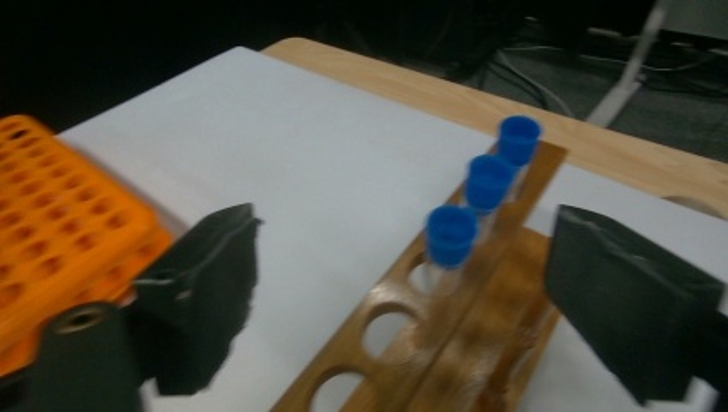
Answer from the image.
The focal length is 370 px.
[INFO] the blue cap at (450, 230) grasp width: 15 millimetres
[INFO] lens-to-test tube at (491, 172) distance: 134 millimetres
